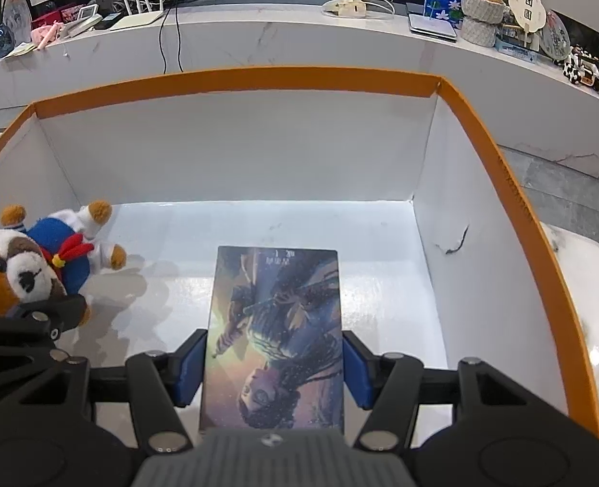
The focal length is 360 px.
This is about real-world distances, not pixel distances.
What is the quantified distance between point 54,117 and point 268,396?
0.238m

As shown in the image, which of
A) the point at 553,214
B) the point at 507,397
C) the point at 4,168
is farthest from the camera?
the point at 553,214

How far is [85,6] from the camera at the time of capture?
1.082m

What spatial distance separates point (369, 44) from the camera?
0.990 meters

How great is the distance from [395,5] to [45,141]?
1309mm

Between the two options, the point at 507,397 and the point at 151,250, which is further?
the point at 151,250

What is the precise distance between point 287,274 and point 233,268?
0.020 m

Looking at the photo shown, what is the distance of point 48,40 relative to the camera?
3.559 ft

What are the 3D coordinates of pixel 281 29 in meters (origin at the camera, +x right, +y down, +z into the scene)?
(-0.051, -0.684, 0.996)

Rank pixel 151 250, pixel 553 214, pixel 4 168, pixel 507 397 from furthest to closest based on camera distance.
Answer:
pixel 553 214 → pixel 151 250 → pixel 4 168 → pixel 507 397

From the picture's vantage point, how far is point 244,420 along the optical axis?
0.099 m

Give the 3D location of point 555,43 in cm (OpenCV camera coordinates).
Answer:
(94.0, -72.6, 89.4)

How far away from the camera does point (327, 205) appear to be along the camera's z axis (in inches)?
11.05

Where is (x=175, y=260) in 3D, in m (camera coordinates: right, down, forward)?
(-0.090, 0.012, 0.250)

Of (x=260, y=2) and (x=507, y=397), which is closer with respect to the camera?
(x=507, y=397)

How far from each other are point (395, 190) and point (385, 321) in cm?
10.7

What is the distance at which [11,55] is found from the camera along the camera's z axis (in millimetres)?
1062

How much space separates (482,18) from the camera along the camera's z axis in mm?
891

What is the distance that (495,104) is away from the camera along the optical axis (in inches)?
40.64

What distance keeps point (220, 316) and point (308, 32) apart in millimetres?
1118

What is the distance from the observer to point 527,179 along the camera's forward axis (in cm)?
102.7

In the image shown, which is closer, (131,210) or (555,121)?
(131,210)
